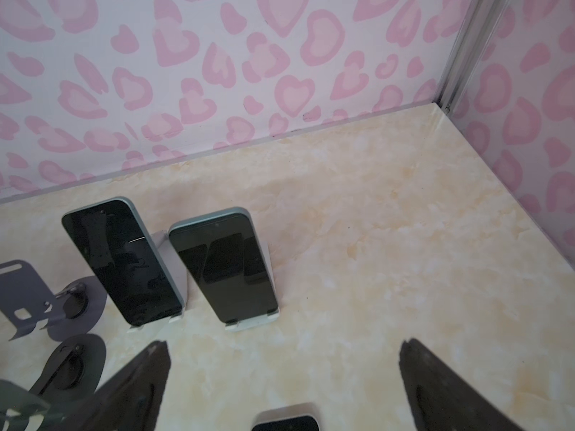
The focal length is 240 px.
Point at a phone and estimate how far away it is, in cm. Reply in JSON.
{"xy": [105, 229], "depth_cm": 24.7}
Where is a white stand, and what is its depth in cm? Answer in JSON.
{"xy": [268, 318], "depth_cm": 28.5}
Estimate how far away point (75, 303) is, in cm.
33.9
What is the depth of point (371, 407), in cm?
24.5
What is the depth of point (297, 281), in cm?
32.0
